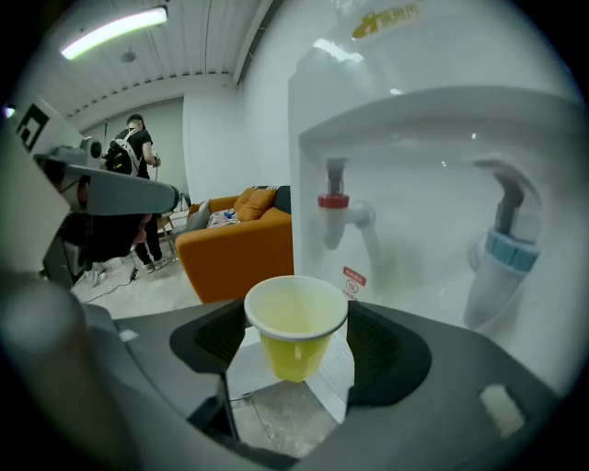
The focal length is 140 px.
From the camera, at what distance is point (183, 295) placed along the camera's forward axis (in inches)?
31.74

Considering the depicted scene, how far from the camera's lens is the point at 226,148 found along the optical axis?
2.01m

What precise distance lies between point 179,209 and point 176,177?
0.59 metres

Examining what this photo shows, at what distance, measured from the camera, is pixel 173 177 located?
6.186 feet

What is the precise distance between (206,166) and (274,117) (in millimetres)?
1654

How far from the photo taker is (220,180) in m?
2.12

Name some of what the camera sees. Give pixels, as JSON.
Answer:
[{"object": "person", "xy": [142, 143]}, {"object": "white water dispenser", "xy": [413, 138]}, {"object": "yellow paper cup", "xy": [295, 325]}]

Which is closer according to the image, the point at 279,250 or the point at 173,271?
the point at 279,250

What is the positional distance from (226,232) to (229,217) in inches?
34.56

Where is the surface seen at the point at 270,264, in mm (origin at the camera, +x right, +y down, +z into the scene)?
(-115, 138, 575)

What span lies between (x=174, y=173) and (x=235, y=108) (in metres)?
1.57

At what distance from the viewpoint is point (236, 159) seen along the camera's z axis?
2128 mm

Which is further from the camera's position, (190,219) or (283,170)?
(190,219)

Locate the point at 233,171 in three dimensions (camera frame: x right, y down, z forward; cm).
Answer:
(-110.0, -104.3, 216.5)

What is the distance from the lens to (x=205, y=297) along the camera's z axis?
48.3 cm

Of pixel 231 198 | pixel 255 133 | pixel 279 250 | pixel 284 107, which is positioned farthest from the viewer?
pixel 231 198

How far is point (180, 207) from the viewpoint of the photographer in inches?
79.24

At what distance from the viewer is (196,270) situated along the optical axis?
1.421 ft
